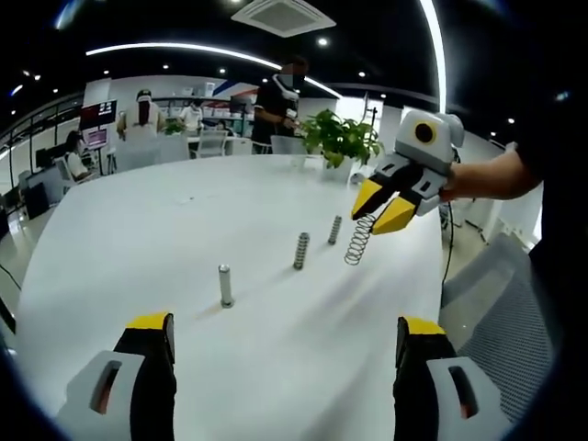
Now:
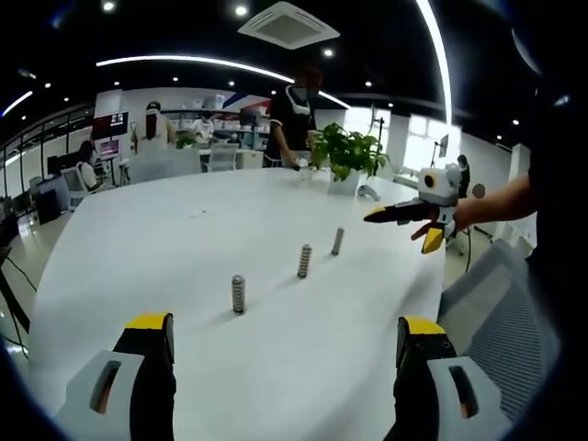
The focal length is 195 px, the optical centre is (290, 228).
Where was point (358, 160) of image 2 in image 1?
[352, 147]
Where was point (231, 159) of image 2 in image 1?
[220, 146]
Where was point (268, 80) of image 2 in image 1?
[259, 68]
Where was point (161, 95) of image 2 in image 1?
[150, 83]
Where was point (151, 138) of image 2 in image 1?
[143, 124]
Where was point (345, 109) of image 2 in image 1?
[337, 99]
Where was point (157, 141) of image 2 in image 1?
[147, 128]
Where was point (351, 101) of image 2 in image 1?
[343, 91]
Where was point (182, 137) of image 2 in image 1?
[170, 125]
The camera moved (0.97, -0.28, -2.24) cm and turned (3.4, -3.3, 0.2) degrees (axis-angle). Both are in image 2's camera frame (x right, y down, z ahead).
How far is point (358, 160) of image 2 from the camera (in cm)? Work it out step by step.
In image 1: (352, 147)
Lens distortion: too large to triangulate
Depth by eye: about 80.2 cm
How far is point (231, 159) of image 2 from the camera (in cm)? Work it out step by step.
In image 1: (220, 146)
Lens distortion: too large to triangulate
Depth by eye: about 283.6 cm
